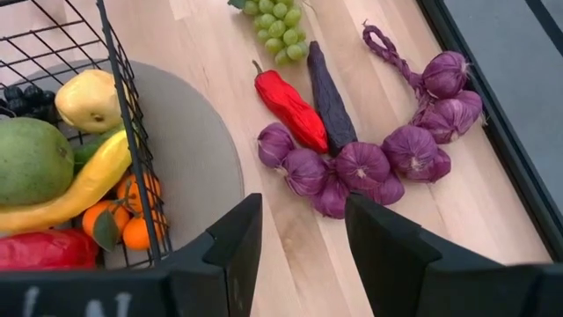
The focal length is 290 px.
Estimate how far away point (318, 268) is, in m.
0.323
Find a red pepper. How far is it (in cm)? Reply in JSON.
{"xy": [288, 107], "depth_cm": 33.7}
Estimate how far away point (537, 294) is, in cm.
3.8
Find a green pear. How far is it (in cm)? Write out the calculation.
Pixel: (32, 160)
Opposite edges: (37, 119), (37, 203)
Size in pixels = 203 - 119 = 84 px
Actual size ≈ 7.7 cm
Depth = focal length * actual size / size in pixels = 290 * 7.7 / 84 = 26.6 cm
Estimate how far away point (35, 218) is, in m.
0.268
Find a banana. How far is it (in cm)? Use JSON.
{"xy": [84, 190], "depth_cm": 27.9}
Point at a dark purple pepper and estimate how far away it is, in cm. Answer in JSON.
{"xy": [330, 99], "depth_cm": 33.7}
